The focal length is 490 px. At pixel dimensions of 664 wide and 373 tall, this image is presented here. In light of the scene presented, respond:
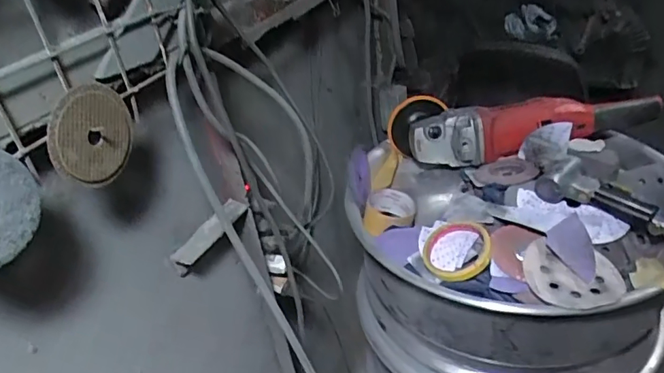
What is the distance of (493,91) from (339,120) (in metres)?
0.714

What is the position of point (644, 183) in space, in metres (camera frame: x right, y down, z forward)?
(0.443, -0.004, 0.701)

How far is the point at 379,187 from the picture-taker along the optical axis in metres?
0.845

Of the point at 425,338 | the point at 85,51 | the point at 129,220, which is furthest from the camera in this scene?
the point at 425,338

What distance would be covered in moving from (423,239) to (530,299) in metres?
0.162

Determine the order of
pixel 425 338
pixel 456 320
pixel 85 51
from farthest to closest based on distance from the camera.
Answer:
pixel 425 338, pixel 456 320, pixel 85 51

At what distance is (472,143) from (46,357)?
0.620 metres

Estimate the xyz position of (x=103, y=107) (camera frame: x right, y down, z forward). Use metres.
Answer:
(-0.195, -0.067, 0.421)

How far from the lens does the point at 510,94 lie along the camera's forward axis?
5.129 feet

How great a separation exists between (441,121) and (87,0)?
53.5 cm

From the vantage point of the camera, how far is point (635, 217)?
25.19 inches

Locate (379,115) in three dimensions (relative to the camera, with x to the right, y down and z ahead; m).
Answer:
(0.108, -0.160, 1.117)

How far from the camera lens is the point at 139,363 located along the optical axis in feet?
1.959

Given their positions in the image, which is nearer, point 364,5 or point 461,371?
point 461,371

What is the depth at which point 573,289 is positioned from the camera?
1.925 feet

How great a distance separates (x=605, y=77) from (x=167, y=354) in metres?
1.490

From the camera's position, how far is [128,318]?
569 millimetres

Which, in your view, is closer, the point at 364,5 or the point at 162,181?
the point at 162,181

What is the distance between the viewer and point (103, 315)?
0.532 m

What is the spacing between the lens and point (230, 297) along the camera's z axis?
78.8 centimetres

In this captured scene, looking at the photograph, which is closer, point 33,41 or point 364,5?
point 33,41

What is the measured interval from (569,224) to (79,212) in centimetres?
57.7

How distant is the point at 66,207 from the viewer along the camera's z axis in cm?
46.2
